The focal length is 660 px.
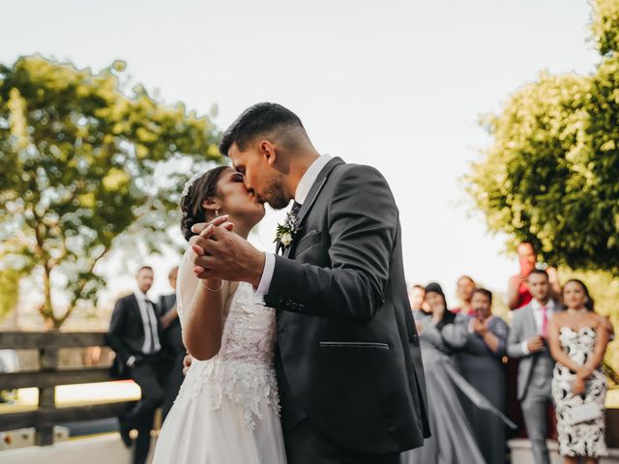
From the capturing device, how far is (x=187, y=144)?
24219 mm

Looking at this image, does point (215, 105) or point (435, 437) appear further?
point (215, 105)

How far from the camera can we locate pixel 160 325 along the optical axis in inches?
317

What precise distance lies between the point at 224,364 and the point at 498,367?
543 cm

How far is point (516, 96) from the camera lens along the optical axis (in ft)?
57.6

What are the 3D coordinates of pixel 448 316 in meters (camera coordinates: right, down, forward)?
(1.68, 1.03, 8.00)

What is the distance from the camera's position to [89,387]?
25516 millimetres

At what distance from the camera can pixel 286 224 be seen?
2.58 metres

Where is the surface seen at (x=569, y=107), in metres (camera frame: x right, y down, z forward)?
(5.93, -2.84, 15.05)

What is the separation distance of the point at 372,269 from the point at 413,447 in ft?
2.35

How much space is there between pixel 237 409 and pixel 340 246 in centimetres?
119

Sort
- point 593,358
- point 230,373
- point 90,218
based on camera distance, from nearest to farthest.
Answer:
point 230,373 < point 593,358 < point 90,218

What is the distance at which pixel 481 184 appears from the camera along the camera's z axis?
1708 centimetres

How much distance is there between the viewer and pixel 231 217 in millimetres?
3191

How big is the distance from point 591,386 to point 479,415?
1.54m

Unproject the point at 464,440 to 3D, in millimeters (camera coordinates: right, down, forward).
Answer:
(1729, 2321, 7340)

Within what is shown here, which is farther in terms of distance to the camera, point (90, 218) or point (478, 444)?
point (90, 218)

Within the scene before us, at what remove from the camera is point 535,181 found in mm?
15828

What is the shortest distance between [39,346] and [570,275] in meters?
13.8

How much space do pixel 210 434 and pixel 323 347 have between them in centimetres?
85

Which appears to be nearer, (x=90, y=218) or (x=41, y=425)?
(x=41, y=425)

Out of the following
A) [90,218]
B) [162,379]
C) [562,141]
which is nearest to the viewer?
[162,379]

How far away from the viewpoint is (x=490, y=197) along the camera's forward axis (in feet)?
55.0
